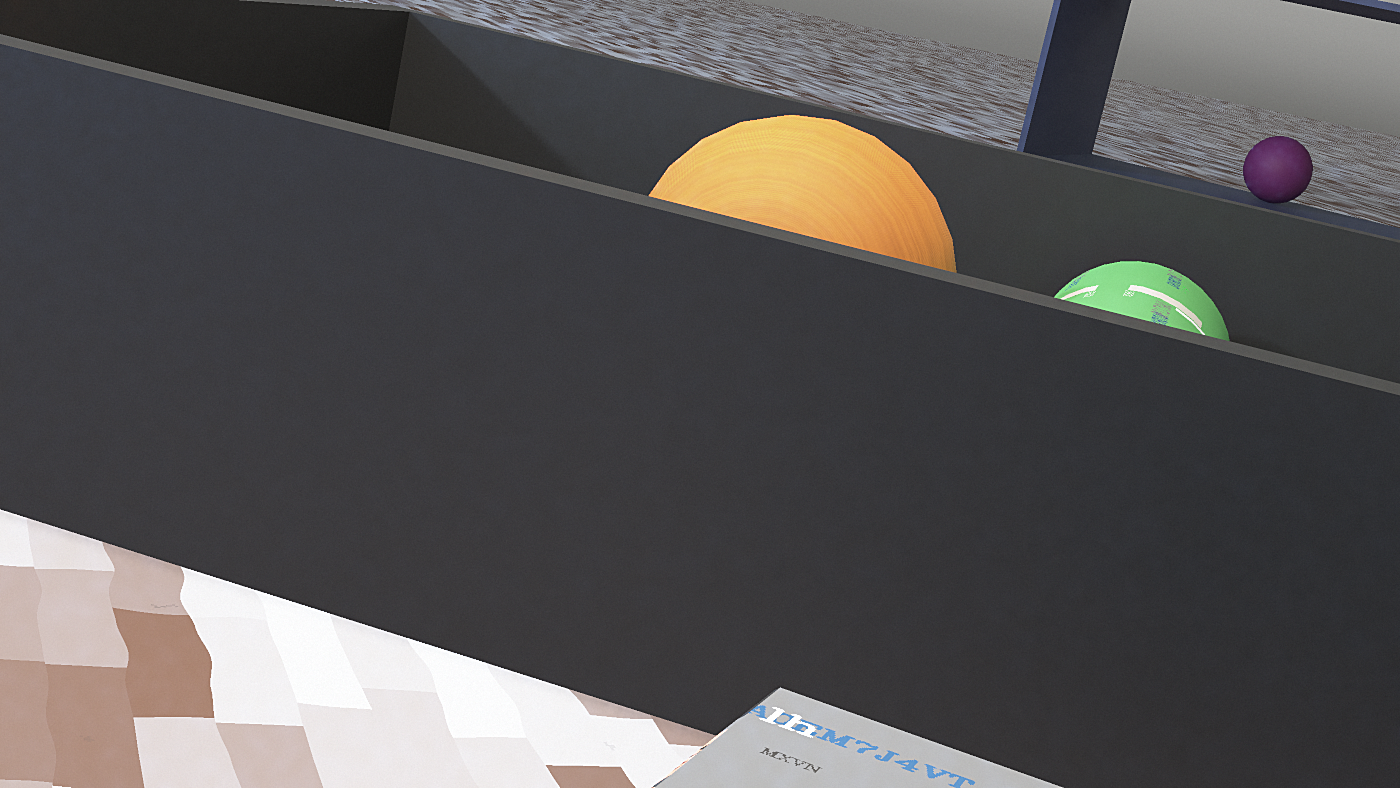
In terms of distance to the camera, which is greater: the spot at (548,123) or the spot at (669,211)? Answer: the spot at (548,123)
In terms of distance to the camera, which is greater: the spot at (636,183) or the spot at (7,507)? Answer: the spot at (636,183)
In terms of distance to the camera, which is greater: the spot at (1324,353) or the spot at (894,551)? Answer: the spot at (1324,353)
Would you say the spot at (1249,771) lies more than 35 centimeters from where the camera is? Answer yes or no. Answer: no
